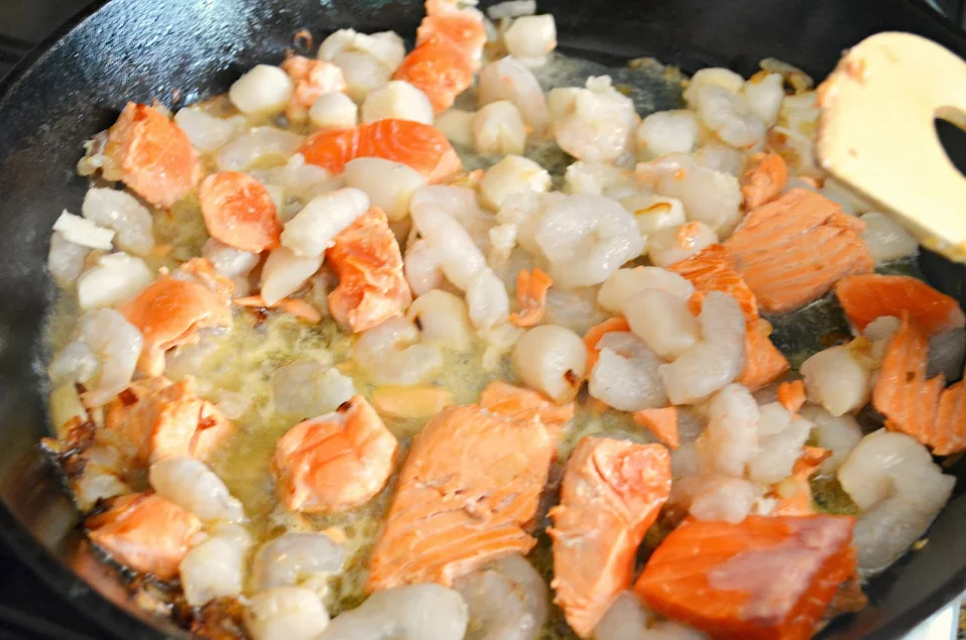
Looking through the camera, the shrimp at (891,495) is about 34cm away.
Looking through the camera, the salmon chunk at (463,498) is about 34cm away.
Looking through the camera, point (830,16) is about 43cm away.
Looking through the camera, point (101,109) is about 40cm away.
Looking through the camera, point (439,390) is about 37cm away.
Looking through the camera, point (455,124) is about 44cm away.
